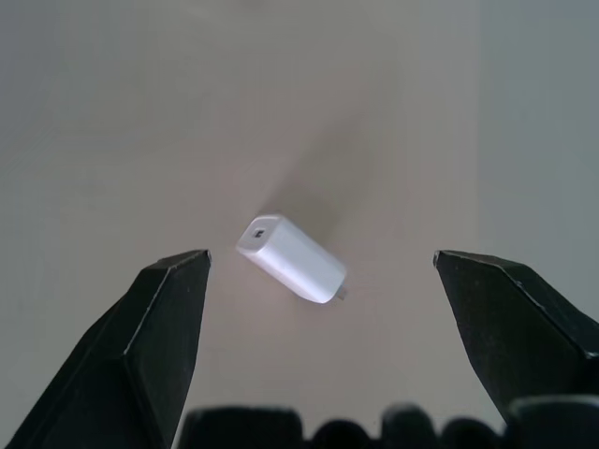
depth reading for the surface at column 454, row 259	9.5 cm
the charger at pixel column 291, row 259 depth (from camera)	20.9 cm
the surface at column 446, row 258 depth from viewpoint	9.9 cm
